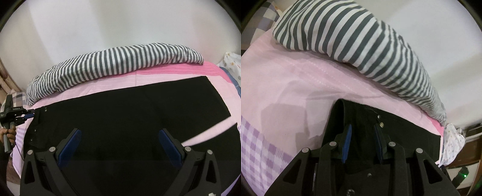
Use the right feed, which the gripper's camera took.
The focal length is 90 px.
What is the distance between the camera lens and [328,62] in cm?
14.8

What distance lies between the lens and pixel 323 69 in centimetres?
14.2

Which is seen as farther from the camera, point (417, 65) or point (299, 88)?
point (417, 65)

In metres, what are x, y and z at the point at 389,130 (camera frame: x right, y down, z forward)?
(0.060, 0.063, 0.189)

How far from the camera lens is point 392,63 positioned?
14.0 cm

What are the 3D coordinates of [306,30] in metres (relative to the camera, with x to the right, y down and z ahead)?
(-0.086, -0.110, 0.093)

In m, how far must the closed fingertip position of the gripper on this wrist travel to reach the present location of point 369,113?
0.042

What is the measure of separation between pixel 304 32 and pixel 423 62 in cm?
40.8

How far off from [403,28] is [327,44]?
0.869 feet

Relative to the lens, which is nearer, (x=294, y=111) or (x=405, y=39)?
(x=294, y=111)

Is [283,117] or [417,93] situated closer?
[283,117]

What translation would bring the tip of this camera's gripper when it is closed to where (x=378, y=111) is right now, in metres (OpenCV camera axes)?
(0.034, -0.015, 0.055)

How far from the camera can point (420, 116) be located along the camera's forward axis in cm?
30.4

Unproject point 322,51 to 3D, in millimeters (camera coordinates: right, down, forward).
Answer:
(-65, -83, 131)

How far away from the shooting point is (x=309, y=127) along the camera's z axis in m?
0.113

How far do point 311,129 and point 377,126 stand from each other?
0.090 m

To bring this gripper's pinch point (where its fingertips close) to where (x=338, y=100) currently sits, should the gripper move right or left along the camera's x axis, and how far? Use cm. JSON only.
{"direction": "left", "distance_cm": 3.6}

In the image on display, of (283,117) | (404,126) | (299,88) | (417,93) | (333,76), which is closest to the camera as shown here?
(283,117)

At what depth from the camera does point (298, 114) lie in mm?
109

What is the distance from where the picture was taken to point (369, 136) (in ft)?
0.487

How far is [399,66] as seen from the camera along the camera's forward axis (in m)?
0.147

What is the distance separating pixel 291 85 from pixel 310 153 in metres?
0.104

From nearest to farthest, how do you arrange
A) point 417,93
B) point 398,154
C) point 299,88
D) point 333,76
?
point 398,154 → point 299,88 → point 333,76 → point 417,93

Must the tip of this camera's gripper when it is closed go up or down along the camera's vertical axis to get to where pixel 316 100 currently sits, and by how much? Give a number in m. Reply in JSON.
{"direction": "up", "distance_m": 0.036}

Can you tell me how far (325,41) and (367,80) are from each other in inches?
4.38

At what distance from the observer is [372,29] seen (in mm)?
108

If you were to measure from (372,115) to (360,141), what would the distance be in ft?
0.179
